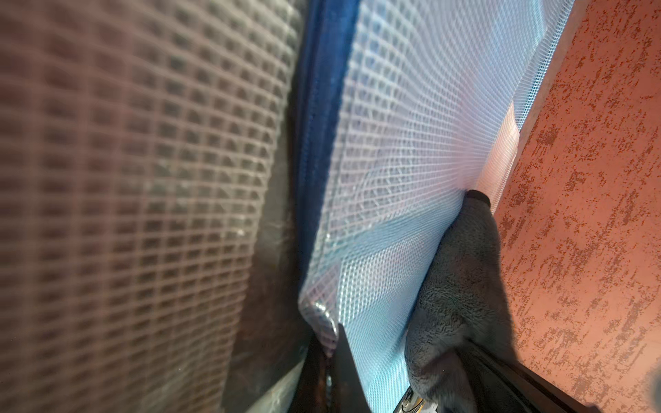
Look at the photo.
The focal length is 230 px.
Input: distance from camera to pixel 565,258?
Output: approx. 51.7 centimetres
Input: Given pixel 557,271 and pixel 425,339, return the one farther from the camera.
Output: pixel 557,271
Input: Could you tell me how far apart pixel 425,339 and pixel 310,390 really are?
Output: approx. 16.1 centimetres
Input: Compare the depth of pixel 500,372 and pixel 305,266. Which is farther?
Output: pixel 500,372
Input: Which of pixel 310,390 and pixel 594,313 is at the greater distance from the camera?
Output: pixel 594,313
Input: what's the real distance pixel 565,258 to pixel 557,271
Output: approx. 3.2 centimetres
